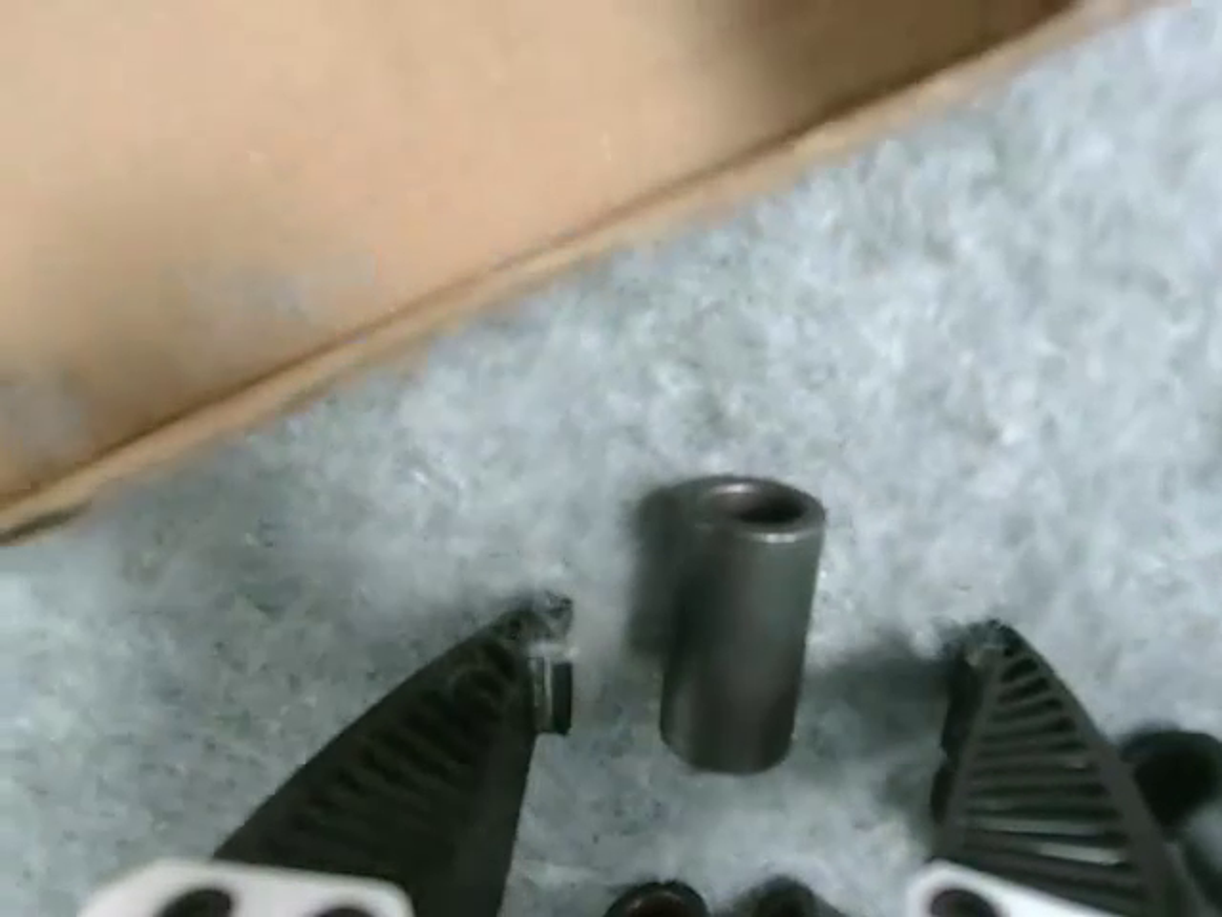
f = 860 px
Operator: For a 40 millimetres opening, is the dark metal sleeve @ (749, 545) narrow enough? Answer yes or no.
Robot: Yes.
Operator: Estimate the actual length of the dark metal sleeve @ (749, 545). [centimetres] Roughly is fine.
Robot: 4 centimetres.
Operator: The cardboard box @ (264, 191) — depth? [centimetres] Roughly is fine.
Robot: 10 centimetres.
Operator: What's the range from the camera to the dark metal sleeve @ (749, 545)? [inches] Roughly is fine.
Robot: 4 inches.
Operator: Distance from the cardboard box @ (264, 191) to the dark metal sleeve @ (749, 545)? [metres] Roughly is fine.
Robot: 0.07 metres.
